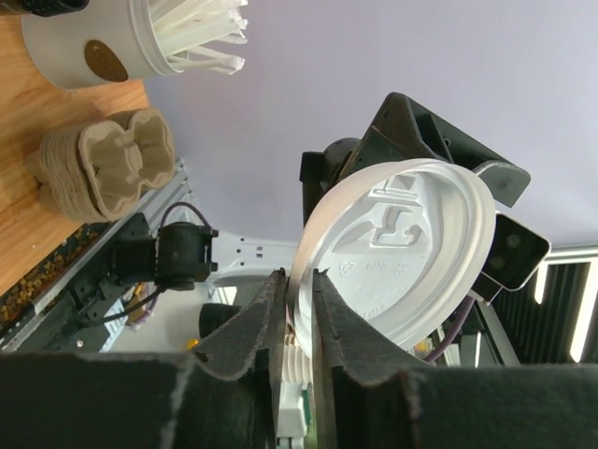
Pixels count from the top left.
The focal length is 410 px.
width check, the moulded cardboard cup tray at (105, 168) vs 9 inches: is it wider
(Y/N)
N.
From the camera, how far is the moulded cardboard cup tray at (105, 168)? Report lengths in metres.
Roughly 0.490 metres.
